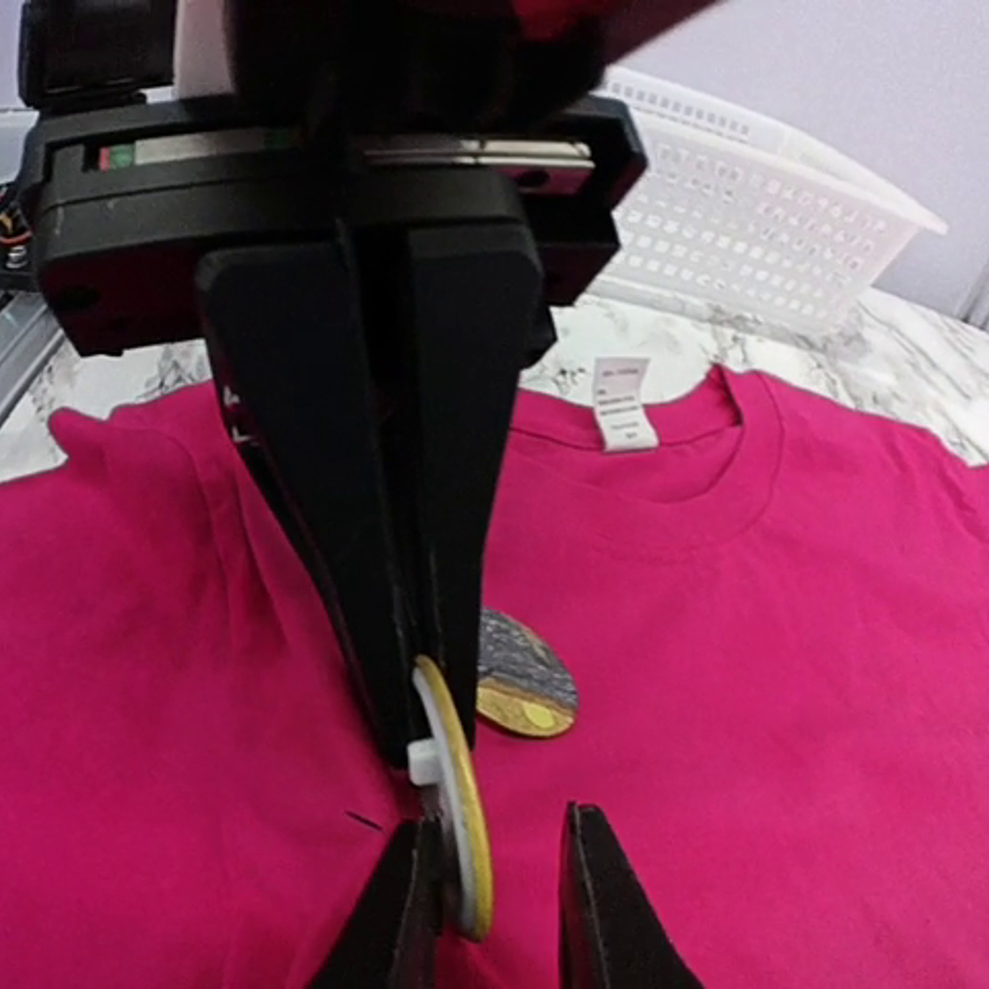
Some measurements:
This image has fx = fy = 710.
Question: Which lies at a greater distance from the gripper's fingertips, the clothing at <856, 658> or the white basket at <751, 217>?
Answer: the white basket

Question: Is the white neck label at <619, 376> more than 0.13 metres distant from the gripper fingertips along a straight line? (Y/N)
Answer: Y

